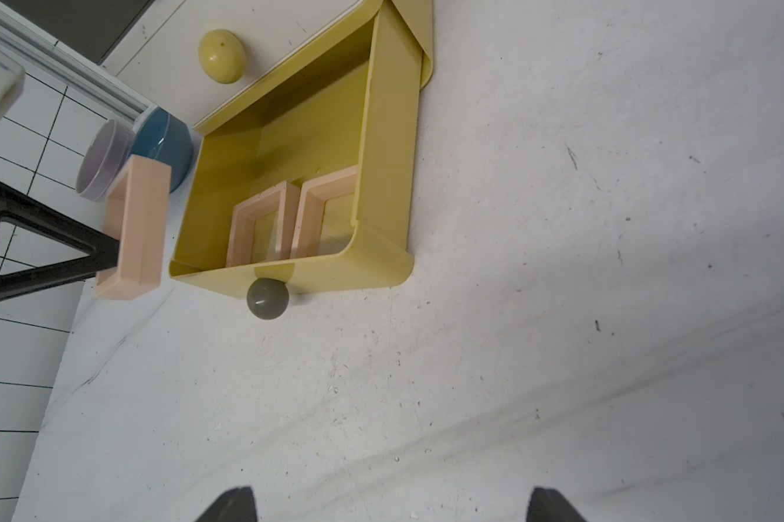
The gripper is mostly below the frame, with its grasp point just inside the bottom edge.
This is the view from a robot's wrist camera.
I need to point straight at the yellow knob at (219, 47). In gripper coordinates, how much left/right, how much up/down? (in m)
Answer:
You'd move 0.108 metres to the left and 0.102 metres up.
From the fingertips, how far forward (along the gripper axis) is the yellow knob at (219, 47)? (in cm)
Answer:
About 21.6 centimetres.
